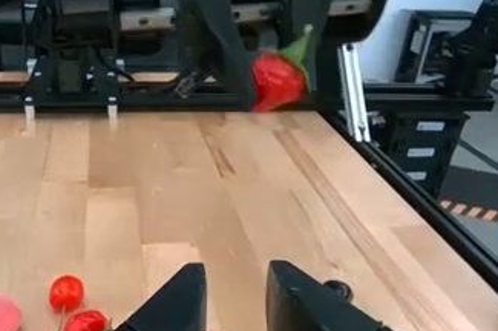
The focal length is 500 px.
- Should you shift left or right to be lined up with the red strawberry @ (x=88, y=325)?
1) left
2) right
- 1
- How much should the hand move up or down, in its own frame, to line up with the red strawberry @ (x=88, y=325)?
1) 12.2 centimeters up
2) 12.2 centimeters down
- 2
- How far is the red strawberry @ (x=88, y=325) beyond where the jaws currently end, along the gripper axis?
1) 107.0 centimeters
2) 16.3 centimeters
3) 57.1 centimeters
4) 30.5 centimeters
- 2
